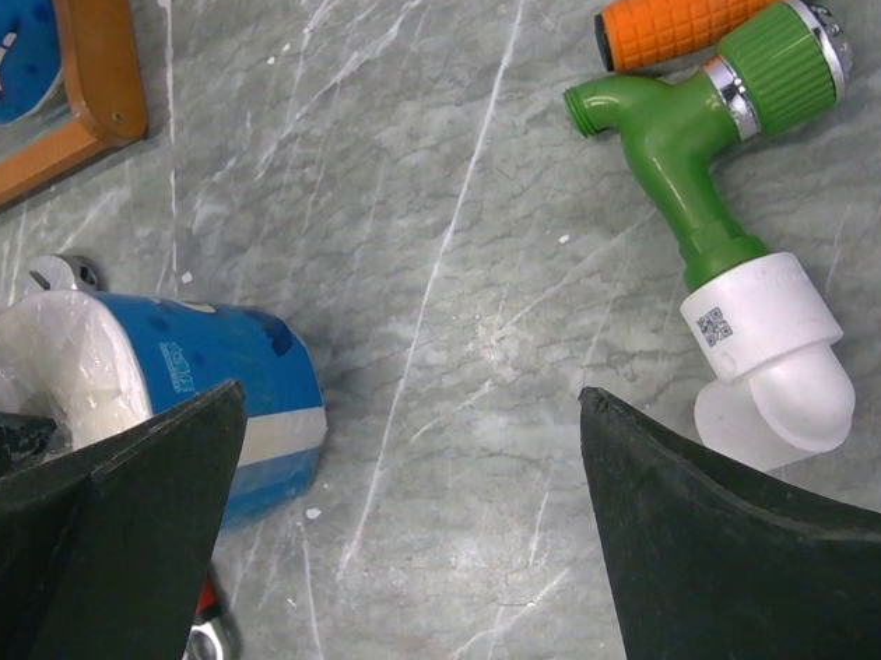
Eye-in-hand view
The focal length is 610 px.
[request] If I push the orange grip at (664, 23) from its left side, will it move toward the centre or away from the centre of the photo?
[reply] Away from the centre.
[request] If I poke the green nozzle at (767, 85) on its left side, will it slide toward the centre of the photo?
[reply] No.
